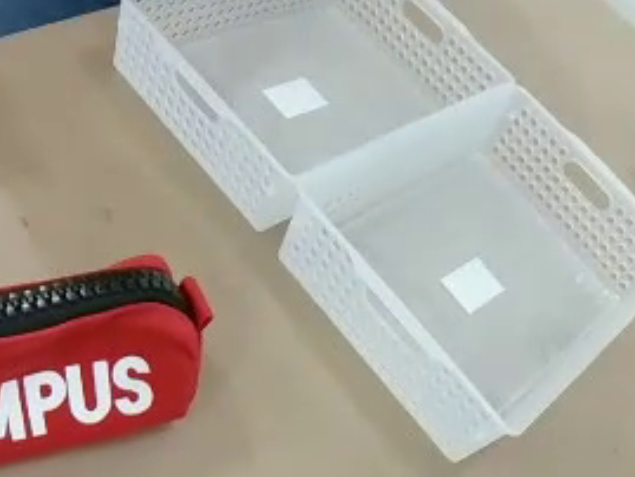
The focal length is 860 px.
closest to lens, the baskets at (208, 126) or the pouch at (10, 383) ... the pouch
lens-to-pixel (619, 367) distance ... 68 cm
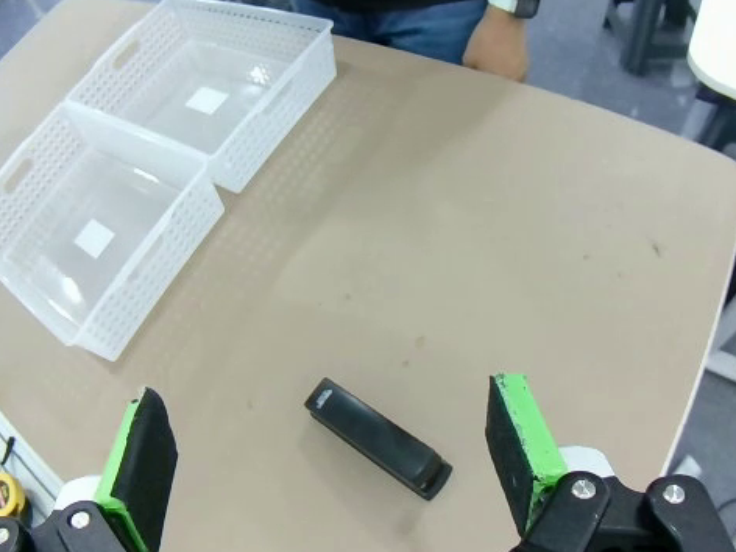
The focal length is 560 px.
closest to lens, pixel (189, 103) or the black stapler at (376, 437) ... the black stapler at (376, 437)
lens-to-pixel (102, 437) distance ... 47 cm
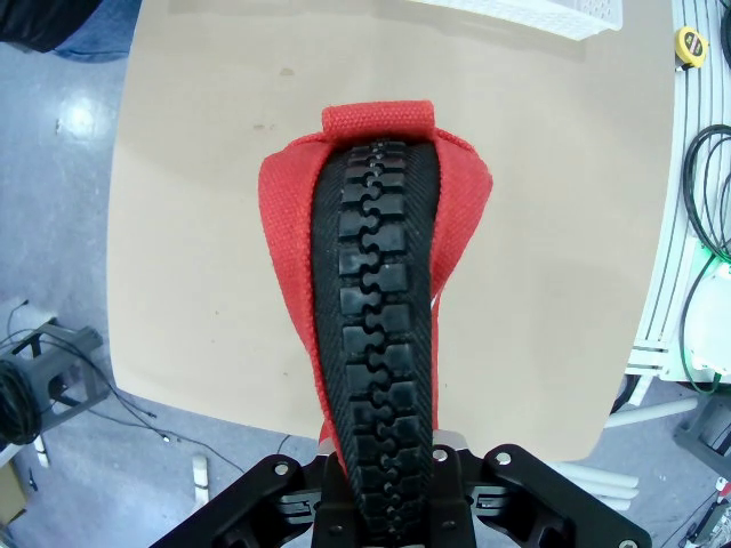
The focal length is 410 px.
closest to lens, the tape measure at (685, 45) or the pouch at (290, 285) ... the pouch
lens-to-pixel (520, 23) distance ... 32 cm
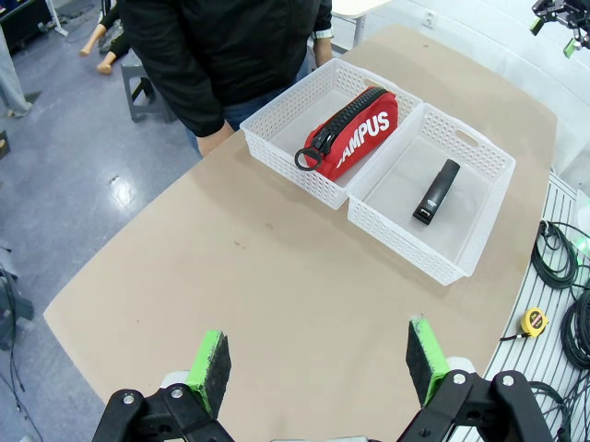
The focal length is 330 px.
closest to lens, the yellow tape measure at (533, 319) or pixel (139, 130) ... the yellow tape measure at (533, 319)
lens-to-pixel (365, 401) distance ... 39 cm
